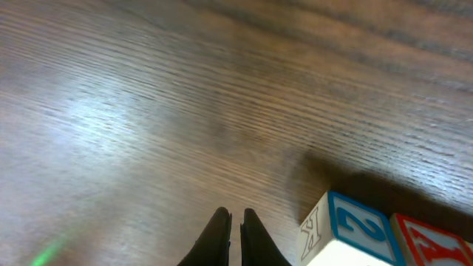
fingertips to the red-faced cube near x=432, y=247: 7.9 cm
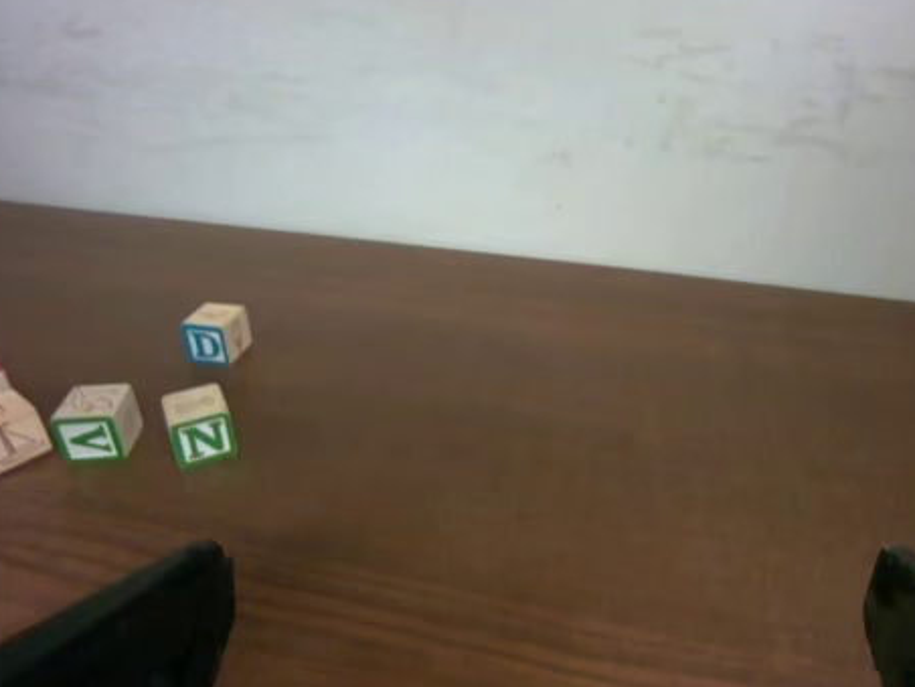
fingertips to the green-edged cube near x=96, y=422: 34.7 cm
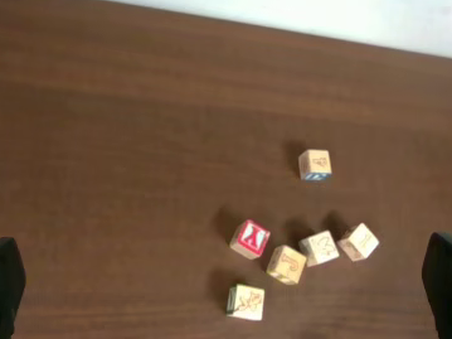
fingertips to the red-faced cube near x=252, y=237: 37.0 cm
